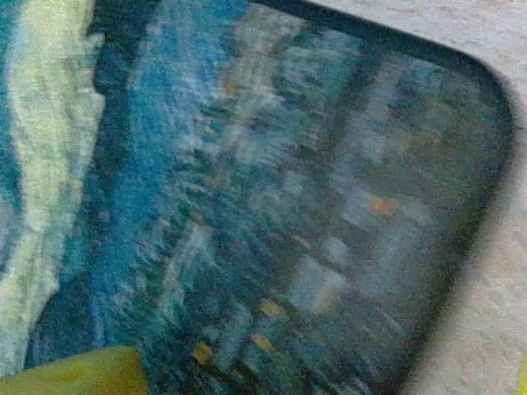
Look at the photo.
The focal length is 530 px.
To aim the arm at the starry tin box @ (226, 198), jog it 18 mm to the left and 28 mm up.
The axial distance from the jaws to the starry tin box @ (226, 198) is 15 mm.
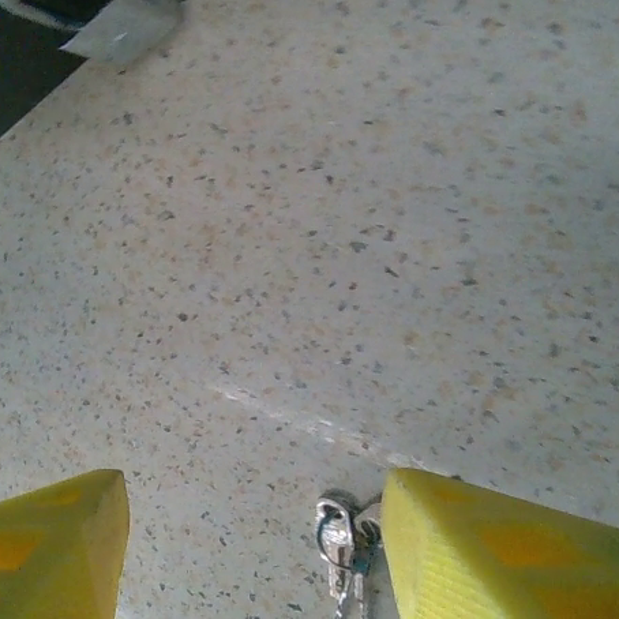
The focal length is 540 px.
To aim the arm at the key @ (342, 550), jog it 30 mm to the right and 79 mm down.
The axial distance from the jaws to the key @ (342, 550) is 51 mm.
